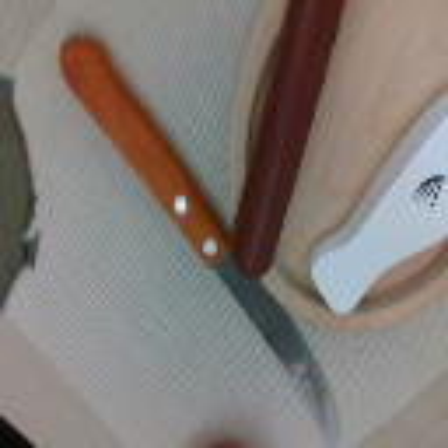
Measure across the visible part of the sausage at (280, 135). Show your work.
Physical span ≈ 2.0 cm
Edges: (260, 130), (307, 142)
Span in the image = √((307 - 260)² + (142 - 130)²) = 49 px
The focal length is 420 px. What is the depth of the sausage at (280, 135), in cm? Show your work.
Depth = focal length × physical span / span in the image = 420 × 2.0 / 49 = 17.1 cm
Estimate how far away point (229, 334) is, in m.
0.24
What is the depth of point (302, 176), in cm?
20.3
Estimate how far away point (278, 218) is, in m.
0.19
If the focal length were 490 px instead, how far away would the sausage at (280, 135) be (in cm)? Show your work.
Depth = focal length × physical span / span in the image = 490 × 2.0 / 49 = 20.0 cm
